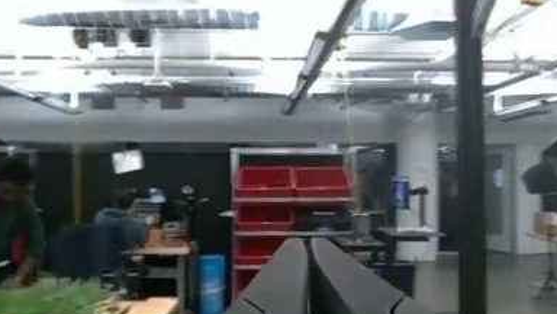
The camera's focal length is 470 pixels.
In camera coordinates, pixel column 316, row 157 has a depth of 4.8 m.
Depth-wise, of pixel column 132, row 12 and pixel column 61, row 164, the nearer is pixel column 132, row 12.
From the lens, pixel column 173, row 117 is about 5.0 m away.
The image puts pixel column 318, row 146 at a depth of 4.9 m.
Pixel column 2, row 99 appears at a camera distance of 5.0 m.
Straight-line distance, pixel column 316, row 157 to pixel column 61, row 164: 2.7 m.
